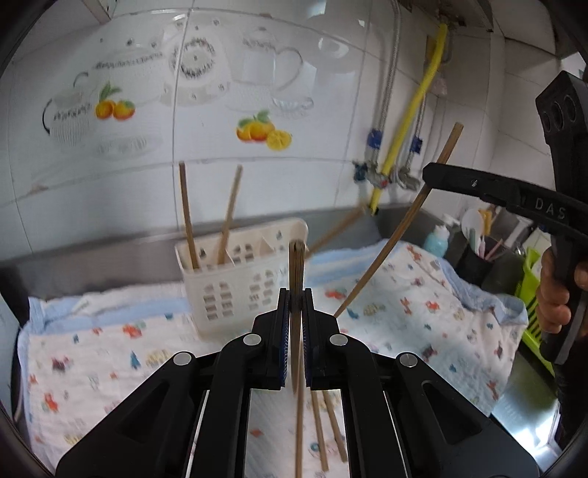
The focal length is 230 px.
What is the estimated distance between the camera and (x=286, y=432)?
0.20 meters

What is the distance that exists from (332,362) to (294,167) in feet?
1.24

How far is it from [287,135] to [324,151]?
90 mm

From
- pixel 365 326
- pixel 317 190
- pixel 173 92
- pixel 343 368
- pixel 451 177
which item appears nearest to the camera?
pixel 343 368

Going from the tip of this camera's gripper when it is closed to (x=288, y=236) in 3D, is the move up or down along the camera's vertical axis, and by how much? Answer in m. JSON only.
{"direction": "up", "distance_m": 0.037}

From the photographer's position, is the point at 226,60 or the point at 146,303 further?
the point at 146,303

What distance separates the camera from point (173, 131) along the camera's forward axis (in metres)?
0.27

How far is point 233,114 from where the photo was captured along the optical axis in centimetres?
30.0

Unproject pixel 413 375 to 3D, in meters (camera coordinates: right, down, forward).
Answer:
(0.037, 0.044, 0.056)

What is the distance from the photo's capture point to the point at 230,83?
0.884 ft

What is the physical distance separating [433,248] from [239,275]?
51.0 centimetres

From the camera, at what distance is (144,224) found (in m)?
0.31

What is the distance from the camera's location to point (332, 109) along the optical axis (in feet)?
1.23

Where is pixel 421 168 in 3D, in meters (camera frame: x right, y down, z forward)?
(0.387, -0.215, 0.603)

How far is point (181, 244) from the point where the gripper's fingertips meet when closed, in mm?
197

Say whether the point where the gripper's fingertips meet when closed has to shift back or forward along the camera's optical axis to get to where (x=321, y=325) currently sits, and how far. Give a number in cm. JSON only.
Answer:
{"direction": "back", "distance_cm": 4.1}

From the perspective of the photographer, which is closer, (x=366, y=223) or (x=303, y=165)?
(x=303, y=165)

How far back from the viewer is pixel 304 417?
0.22 metres

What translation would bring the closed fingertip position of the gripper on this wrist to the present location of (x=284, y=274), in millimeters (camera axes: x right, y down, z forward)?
(-16, 17, 184)

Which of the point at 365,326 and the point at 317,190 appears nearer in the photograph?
the point at 365,326

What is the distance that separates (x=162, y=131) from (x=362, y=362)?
0.35 metres

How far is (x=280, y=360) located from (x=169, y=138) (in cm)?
32.9

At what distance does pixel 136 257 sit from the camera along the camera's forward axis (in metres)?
0.31

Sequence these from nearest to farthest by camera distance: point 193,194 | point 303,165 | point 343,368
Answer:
1. point 343,368
2. point 193,194
3. point 303,165

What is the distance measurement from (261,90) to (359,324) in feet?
1.40

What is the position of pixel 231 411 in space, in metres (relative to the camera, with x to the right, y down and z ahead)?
(-0.017, 0.046, 0.045)

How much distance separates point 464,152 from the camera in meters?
0.47
